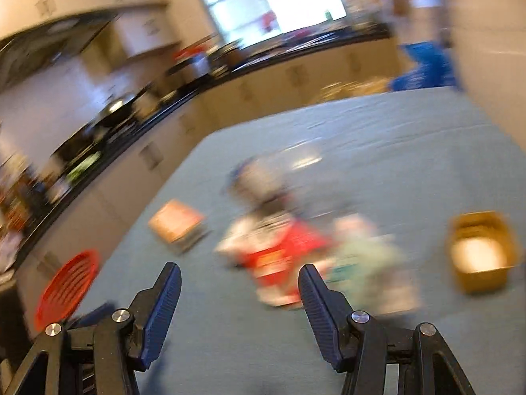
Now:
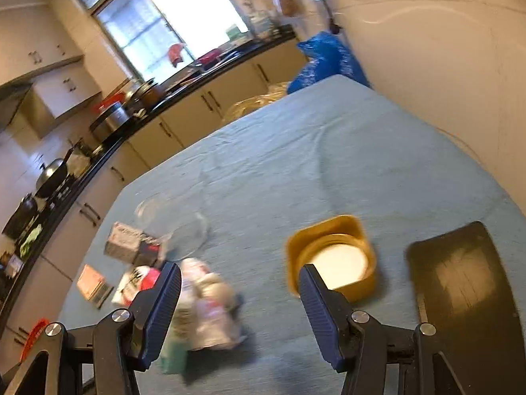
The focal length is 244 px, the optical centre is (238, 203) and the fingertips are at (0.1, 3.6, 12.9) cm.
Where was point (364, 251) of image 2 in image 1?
[504, 246]
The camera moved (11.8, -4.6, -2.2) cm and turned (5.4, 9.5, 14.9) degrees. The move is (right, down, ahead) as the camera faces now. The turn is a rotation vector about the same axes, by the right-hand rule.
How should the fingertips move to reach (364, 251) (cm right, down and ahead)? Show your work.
Match in image 1: (504, 246)
Lens distortion: too large to triangulate
Depth by eye ≈ 16.9 cm
Right of the camera ≈ 9.9 cm
Down from the camera ≈ 3.7 cm
Offset = (right, down, depth) − fingertips = (9.9, 3.7, 16.9) − (0.1, 3.6, 12.9) = (9.8, 0.1, 4.0) cm
Between the fingers? no
